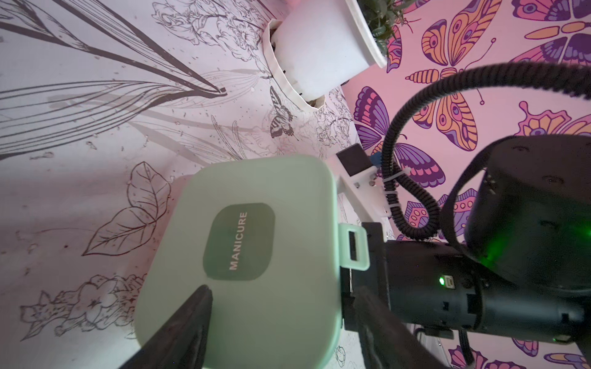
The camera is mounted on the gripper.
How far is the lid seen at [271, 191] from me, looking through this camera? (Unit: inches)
Roughly 4.9 inches from the viewpoint.
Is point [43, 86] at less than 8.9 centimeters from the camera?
no
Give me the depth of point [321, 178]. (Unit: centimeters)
It's about 11.9 centimeters away.
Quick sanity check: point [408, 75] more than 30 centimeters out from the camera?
yes
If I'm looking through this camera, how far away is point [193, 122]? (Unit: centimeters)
It's about 19.7 centimeters away.
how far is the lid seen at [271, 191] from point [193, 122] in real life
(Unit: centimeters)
About 12.2 centimeters, straight-line.
